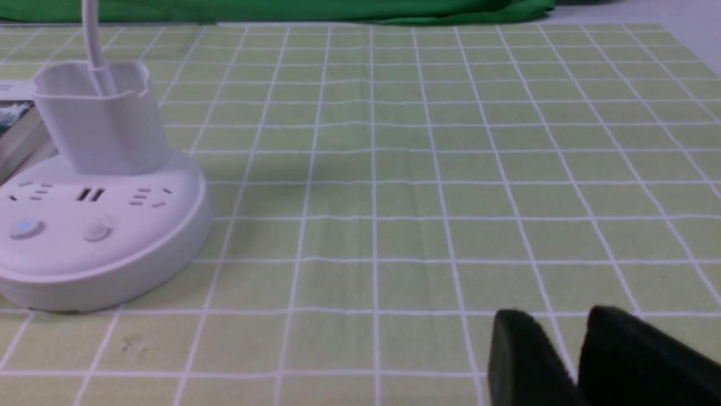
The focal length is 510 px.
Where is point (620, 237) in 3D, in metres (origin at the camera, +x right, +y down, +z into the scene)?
(0.164, 0.016, 0.337)

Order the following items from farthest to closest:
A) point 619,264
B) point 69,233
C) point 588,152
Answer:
1. point 588,152
2. point 619,264
3. point 69,233

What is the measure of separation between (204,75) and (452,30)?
11.18 inches

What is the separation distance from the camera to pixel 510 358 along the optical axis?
8.8 cm

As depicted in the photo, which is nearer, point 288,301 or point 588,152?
point 288,301

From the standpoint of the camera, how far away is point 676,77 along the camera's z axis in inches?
20.00

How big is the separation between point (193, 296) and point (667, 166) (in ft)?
1.169

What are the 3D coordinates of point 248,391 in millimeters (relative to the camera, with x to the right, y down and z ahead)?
(-61, 88, 253)

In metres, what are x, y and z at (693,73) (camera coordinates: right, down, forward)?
(0.323, -0.140, 0.514)

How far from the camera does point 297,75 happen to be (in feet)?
1.681

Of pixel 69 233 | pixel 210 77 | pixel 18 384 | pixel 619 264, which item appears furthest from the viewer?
pixel 210 77

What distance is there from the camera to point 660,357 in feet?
0.272

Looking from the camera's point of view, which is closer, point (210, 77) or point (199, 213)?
point (199, 213)

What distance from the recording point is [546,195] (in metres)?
0.369

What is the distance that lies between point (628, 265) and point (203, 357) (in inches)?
10.06

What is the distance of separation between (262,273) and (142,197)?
8.9cm

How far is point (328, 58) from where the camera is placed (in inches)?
21.25

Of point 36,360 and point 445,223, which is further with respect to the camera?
point 445,223

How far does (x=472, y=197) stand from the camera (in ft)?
1.208

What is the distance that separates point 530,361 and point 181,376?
220 mm

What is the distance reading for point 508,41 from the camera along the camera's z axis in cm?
57.3

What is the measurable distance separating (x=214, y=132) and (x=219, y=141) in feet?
0.051

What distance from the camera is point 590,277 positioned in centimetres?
31.0
